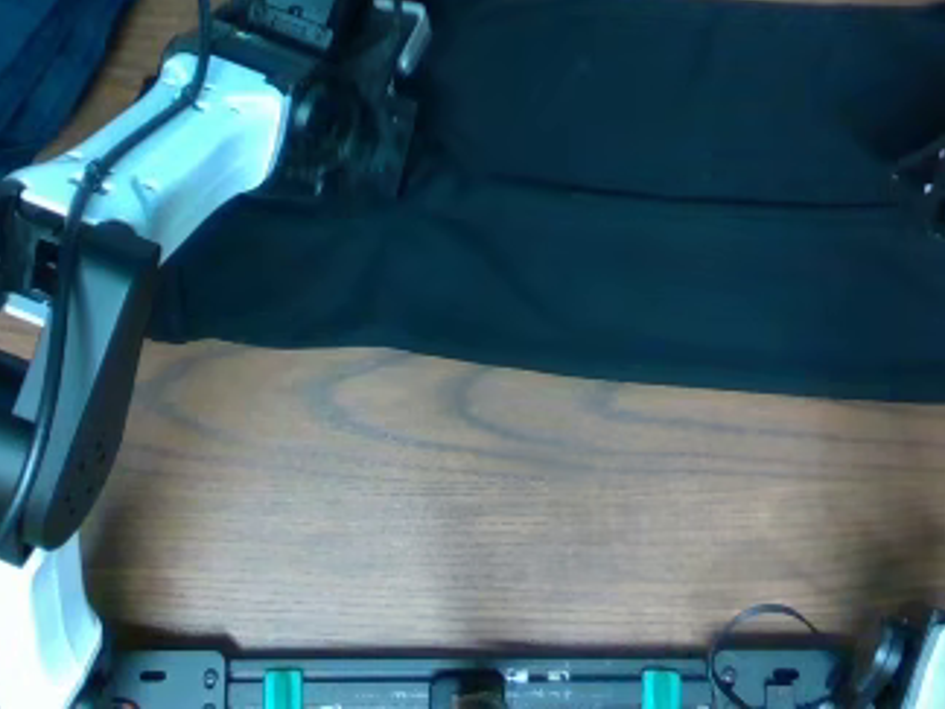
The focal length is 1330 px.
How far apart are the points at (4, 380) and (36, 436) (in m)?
0.028
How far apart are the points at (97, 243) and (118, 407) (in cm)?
7.1
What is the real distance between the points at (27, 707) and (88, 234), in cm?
29.0
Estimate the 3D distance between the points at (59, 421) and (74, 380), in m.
0.016
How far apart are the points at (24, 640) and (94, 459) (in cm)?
14.1
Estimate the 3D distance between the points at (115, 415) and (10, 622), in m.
0.133
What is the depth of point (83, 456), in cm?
49.8
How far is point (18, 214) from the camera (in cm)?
50.8
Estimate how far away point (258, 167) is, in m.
0.655
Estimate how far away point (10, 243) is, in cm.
51.6
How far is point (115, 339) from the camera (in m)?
0.484
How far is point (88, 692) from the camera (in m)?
0.701
